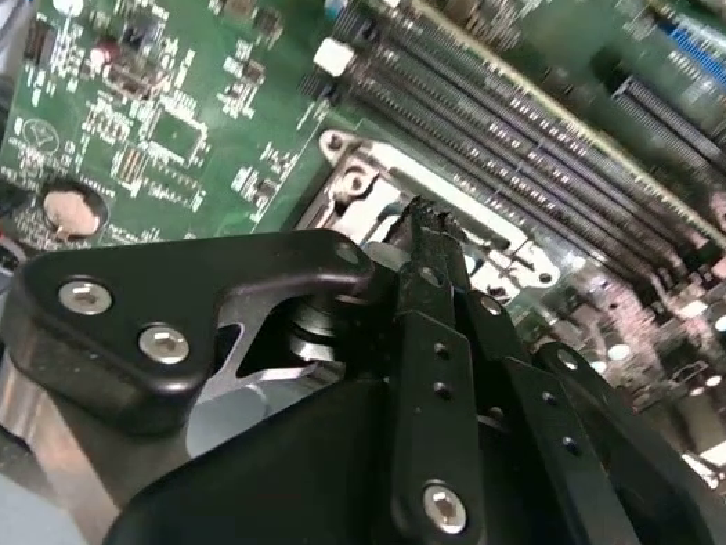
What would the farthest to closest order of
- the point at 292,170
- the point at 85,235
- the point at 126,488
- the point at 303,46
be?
1. the point at 85,235
2. the point at 292,170
3. the point at 303,46
4. the point at 126,488

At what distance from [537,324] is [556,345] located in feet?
0.340

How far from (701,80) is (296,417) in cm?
15.7

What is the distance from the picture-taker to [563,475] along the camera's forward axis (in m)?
0.074

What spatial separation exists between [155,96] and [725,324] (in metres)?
0.219

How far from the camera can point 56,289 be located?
0.232 ft

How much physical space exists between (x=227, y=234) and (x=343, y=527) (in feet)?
0.527

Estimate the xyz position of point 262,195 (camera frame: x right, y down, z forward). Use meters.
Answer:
(-0.036, -0.027, 0.198)

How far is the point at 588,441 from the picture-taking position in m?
0.085

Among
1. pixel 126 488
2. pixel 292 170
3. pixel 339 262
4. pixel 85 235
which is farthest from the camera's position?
pixel 85 235

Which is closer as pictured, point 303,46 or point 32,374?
point 32,374

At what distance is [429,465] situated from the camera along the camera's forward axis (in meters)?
0.067

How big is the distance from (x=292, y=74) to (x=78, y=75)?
0.070m

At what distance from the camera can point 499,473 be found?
0.080 m

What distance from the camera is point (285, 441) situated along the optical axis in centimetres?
7.1

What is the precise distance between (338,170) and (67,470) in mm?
131

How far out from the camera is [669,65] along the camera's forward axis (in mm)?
156

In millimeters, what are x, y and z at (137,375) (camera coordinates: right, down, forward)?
(-27, 12, 66)

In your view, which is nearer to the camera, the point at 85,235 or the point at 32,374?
the point at 32,374

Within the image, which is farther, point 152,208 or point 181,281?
point 152,208

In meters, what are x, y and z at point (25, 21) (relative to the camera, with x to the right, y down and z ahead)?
(-0.105, -0.079, 0.174)

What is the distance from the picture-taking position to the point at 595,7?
5.87 inches

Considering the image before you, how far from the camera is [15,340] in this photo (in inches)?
2.72
